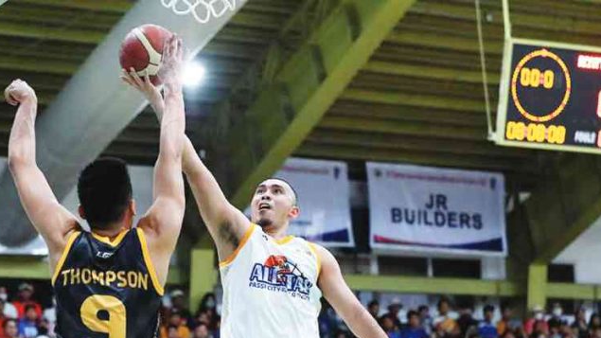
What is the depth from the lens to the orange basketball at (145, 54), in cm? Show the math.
Opposite edges: (152, 23), (138, 77)
Real size across the view ≈ 26.4 cm
Size in the image = sqrt((152 - 138)^2 + (77 - 23)^2) = 56 px
Focal length ≈ 1390 px
Depth = focal length * real size / size in the image = 1390 * 26.4 / 56 = 655.3 cm
